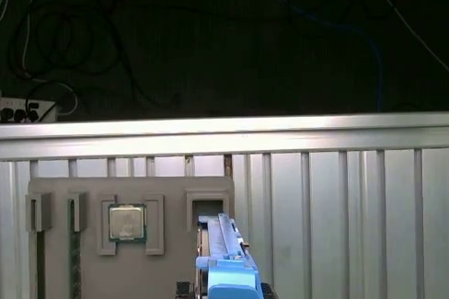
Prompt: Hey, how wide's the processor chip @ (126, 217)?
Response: 3.4 cm.

